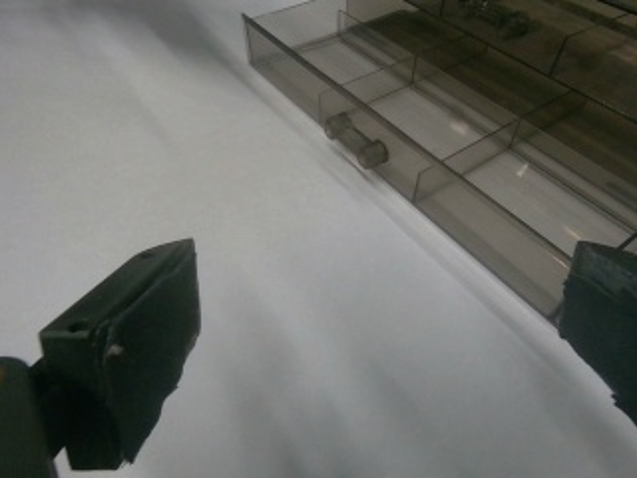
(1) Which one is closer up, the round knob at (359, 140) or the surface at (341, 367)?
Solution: the surface at (341, 367)
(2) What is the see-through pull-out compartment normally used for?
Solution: It is normally used for storing and organizing small items.
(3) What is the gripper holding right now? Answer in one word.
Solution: Nothing
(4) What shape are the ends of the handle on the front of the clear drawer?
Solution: The ends of the handle are round, like short cylinders.
